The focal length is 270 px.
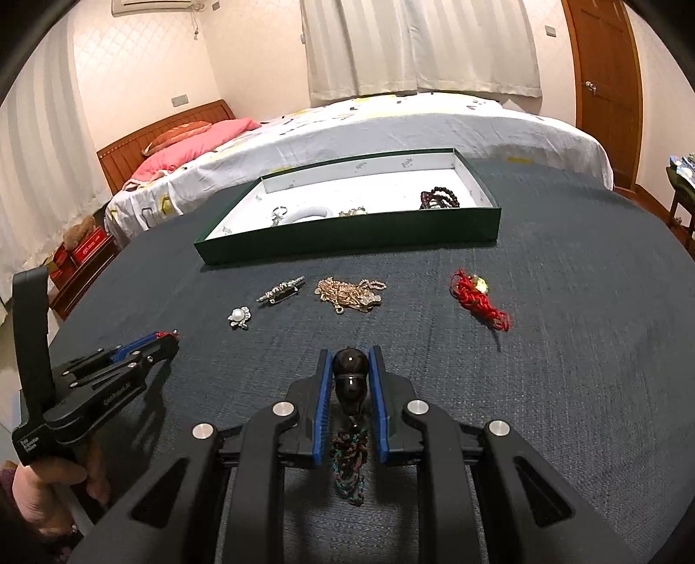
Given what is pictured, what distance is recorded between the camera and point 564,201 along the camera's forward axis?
9.70 inches

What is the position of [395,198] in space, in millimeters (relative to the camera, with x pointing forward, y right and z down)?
(311, 55, -115)

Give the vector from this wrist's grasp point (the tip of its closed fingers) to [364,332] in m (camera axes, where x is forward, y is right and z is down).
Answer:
(0.049, 0.008, -0.009)

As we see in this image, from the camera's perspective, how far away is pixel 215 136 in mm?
1201

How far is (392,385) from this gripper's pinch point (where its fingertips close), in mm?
43

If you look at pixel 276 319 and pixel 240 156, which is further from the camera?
pixel 240 156

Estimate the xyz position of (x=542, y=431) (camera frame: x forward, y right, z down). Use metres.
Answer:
(0.100, 0.102, 0.074)

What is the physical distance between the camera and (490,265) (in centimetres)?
19.8

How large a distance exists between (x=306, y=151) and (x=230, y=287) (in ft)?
1.558

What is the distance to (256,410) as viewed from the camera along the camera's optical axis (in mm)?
147

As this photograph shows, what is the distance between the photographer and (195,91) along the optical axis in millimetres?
1436

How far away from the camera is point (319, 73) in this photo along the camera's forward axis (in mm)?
1442

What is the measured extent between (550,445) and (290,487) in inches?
5.48

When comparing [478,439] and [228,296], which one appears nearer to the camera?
[478,439]

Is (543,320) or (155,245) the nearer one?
(543,320)

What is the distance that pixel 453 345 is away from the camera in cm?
15.5

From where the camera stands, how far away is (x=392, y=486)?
0.337ft

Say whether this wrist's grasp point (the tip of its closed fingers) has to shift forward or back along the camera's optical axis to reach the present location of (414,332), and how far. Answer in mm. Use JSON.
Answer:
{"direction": "forward", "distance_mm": 40}

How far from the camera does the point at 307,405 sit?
0.081 metres

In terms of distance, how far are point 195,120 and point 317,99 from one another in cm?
97.7

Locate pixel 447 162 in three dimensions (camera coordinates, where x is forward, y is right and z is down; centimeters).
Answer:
(35.4, 14.8, -19.9)

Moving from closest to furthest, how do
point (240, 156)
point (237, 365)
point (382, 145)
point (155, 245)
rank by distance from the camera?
point (237, 365), point (155, 245), point (382, 145), point (240, 156)

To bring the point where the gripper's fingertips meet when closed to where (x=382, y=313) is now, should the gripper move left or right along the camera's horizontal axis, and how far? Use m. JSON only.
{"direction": "right", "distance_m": 0.021}

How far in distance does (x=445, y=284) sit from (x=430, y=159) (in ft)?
0.855

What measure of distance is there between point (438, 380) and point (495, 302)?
0.075m

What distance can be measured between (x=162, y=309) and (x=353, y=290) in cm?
22.7

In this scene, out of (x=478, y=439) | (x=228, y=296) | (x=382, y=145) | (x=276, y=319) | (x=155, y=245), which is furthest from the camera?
(x=382, y=145)
